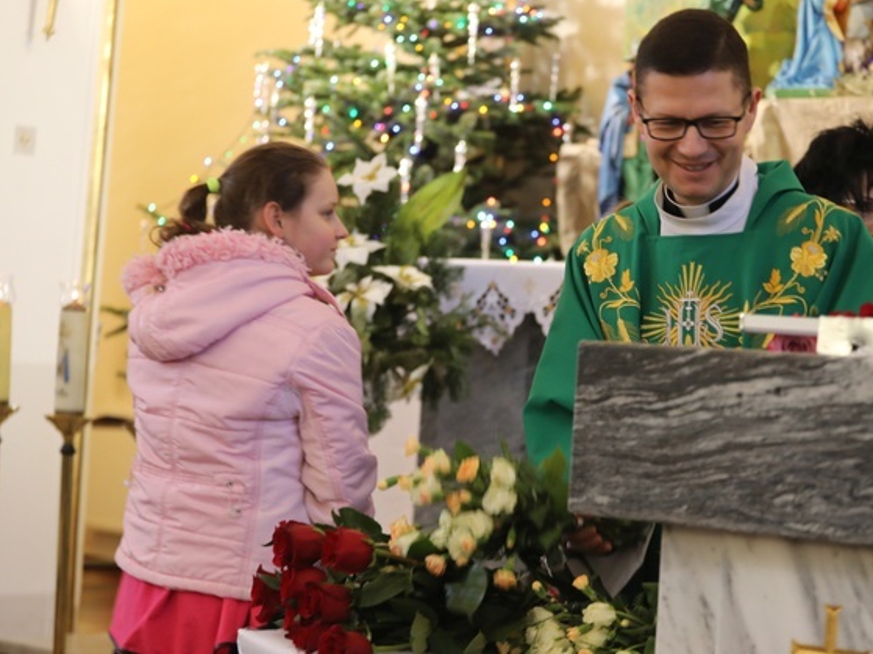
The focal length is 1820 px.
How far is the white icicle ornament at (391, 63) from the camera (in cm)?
950.0
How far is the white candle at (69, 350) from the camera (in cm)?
455.9
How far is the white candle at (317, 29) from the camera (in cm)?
957.4
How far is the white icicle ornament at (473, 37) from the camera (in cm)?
944.5
